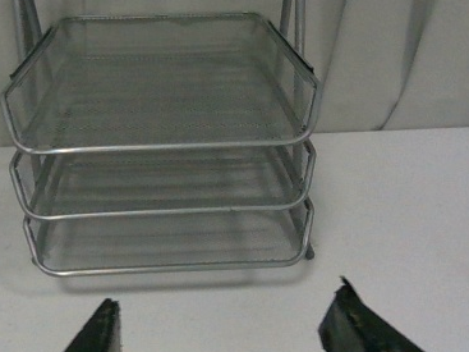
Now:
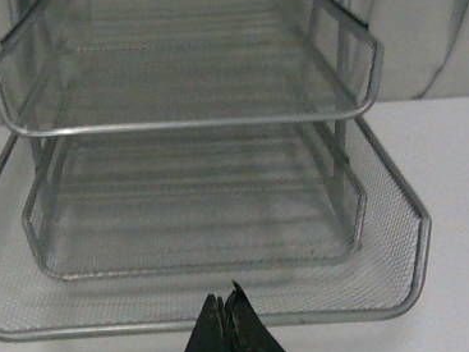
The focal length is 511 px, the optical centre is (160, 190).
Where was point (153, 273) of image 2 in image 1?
[135, 274]
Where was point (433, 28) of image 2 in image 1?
[388, 68]
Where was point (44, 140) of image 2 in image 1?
[43, 158]
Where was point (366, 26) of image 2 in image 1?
[311, 69]
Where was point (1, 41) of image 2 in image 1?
[11, 75]
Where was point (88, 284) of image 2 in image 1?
[78, 283]
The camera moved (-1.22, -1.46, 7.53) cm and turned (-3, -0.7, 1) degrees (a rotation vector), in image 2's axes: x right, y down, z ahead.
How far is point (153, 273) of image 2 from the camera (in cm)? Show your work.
Match in image 1: (135, 274)
Lens distortion: small
With the camera's turn undone = (135, 274) rotated by (3, 0.7, -1) degrees = (143, 247)
Shift in y = 247 − 273 = -26 px
Pixels from centre = 247 − 190 = 57 px
Depth = (focal length × move down − pixels from centre × move ahead) ÷ shift = (511 × (-1.46) − 57 × 7.53) ÷ (-26) = (-746.06 − 429.21) ÷ (-26) = -1175.27 ÷ (-26) = 45.2 cm
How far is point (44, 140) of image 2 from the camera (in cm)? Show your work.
Match in image 1: (43, 158)
Lens distortion: small
With the camera's turn undone = (43, 158) rotated by (3, 0.7, -1) degrees = (48, 133)
Shift in y = 133 − 140 = -7 px, too small to triangulate
Depth ≈ 48.3 cm
